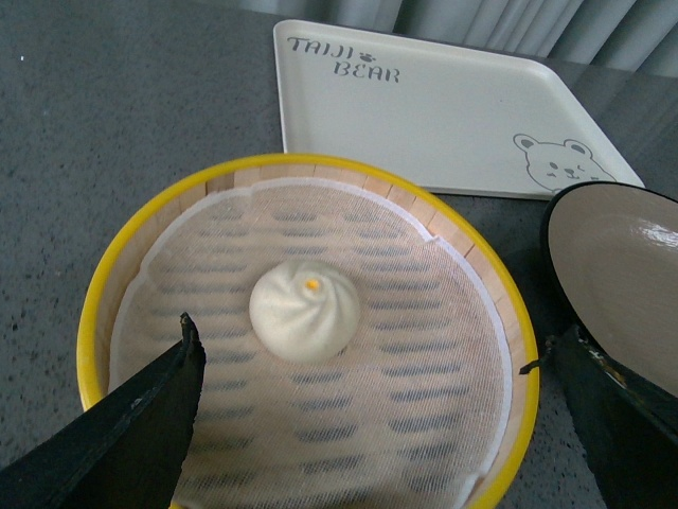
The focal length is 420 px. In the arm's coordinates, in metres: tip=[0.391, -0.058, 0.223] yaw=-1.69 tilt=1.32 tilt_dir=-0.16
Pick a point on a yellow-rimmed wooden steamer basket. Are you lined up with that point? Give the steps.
Yellow-rimmed wooden steamer basket: at (400, 407)
Spot straight below the gripper: (310, 495)
Offset right in the picture ≈ 0.043 m
Offset up in the picture ≈ 0.044 m
Picture right, in the arm's axes = (cos(yaw), sin(yaw)) = (cos(-1.69), sin(-1.69)) = (-0.119, -0.993)
Picture up, in the arm's axes = (-sin(yaw), cos(yaw)) = (0.993, -0.119)
Move = offset right × picture right + offset up × picture up = 0.043 × (-0.119, -0.993) + 0.044 × (0.993, -0.119) = (0.039, -0.048) m
Goal = tip + move = (0.391, -0.058) + (0.039, -0.048) = (0.430, -0.106) m
Length of the move = √(0.039² + (-0.048)²) = 0.062 m
Lined up (within 0.02 m)? 0.062 ≥ 0.02, so no
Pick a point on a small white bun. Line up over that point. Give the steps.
Small white bun: at (304, 304)
Spot straight below the gripper: (310, 495)
Offset right in the picture ≈ -0.013 m
Offset up in the picture ≈ 0.072 m
Picture right, in the arm's axes = (cos(yaw), sin(yaw)) = (cos(-1.69), sin(-1.69)) = (-0.119, -0.993)
Picture up, in the arm's axes = (-sin(yaw), cos(yaw)) = (0.993, -0.119)
Move = offset right × picture right + offset up × picture up = -0.013 × (-0.119, -0.993) + 0.072 × (0.993, -0.119) = (0.073, 0.004) m
Goal = tip + move = (0.391, -0.058) + (0.073, 0.004) = (0.464, -0.054) m
Length of the move = √(0.073² + 0.004²) = 0.073 m
Lined up before moving (within 0.02 m)? 0.073 ≥ 0.02, so no
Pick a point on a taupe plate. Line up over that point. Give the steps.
Taupe plate: at (608, 233)
Spot straight below the gripper: (310, 495)
Offset right in the picture ≈ 0.235 m
Offset up in the picture ≈ 0.208 m
Picture right, in the arm's axes = (cos(yaw), sin(yaw)) = (cos(-1.69), sin(-1.69)) = (-0.119, -0.993)
Picture up, in the arm's axes = (-sin(yaw), cos(yaw)) = (0.993, -0.119)
Move = offset right × picture right + offset up × picture up = 0.235 × (-0.119, -0.993) + 0.208 × (0.993, -0.119) = (0.179, -0.258) m
Goal = tip + move = (0.391, -0.058) + (0.179, -0.258) = (0.570, -0.316) m
Length of the move = √(0.179² + (-0.258)²) = 0.314 m
Lined up before moving (within 0.02 m)? 0.314 ≥ 0.02, so no
